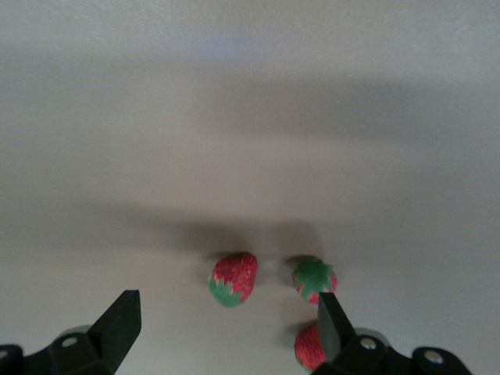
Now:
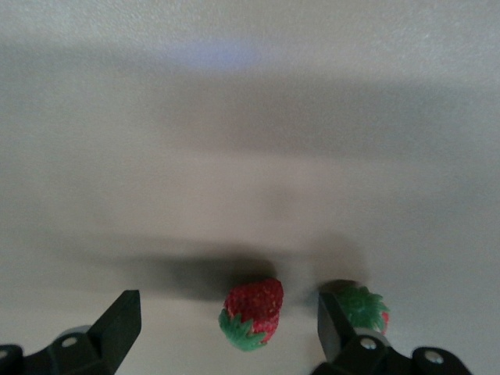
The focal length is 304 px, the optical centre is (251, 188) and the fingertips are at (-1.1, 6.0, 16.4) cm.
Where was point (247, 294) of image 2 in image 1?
[228, 266]
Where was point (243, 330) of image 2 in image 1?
[225, 291]
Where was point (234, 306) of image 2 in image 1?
[218, 274]
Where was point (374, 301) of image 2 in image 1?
[325, 269]
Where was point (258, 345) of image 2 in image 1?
[237, 302]
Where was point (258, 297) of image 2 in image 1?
[237, 267]
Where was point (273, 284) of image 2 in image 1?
[249, 258]
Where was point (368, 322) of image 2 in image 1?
[318, 284]
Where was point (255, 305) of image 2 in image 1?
[234, 273]
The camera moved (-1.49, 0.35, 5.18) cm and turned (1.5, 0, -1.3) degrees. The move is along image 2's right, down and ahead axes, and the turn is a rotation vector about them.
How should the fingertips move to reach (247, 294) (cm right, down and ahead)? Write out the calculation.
Same point in image 1: (228, 266)
Lens distortion: small
With the camera's turn undone = (228, 266) rotated by (-1.5, 0, 1.3) degrees = (226, 274)
Shift in x = 226 - 247 = -21 px
Pixels from centre = 226 - 251 = -25 px
Depth = (focal length * move right - pixels from centre * move ahead) / shift = (304 * (-1.49) - (-25) * 5.18) / (-21) = (-452.96 - (-129.5)) / (-21) = -323.46 / (-21) = 15.4 cm
Right of the camera = (x - centre x) * depth / focal length = (247 - 251) * 15.4 / 304 = -0.2 cm
Down from the camera = (y - centre y) * depth / focal length = (294 - 188) * 15.4 / 304 = 5.4 cm
Offset = (right, down, depth) - fingertips = (-0.2, 5.4, 15.4) - (-1.1, 6.0, 16.4) = (0.9, -0.6, -1.0) cm
Between the fingers? yes
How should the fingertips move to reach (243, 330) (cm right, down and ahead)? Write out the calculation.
Same point in image 1: (225, 291)
Lens distortion: small
With the camera's turn undone = (225, 291) rotated by (-1.5, 0, 1.3) degrees = (222, 299)
Shift in y = 299 - 330 = -31 px
Pixels from centre = 299 - 188 = 111 px
Depth = (focal length * move down - pixels from centre * move ahead) / shift = (304 * 0.35 - 111 * 5.18) / (-31) = (106.4 - 574.98) / (-31) = -468.58 / (-31) = 15.1 cm
Right of the camera = (x - centre x) * depth / focal length = (243 - 251) * 15.1 / 304 = -0.4 cm
Down from the camera = (y - centre y) * depth / focal length = (330 - 188) * 15.1 / 304 = 7.1 cm
Offset = (right, down, depth) - fingertips = (-0.4, 7.1, 15.1) - (-1.1, 6.0, 16.4) = (0.7, 1.1, -1.3) cm
Between the fingers? maybe
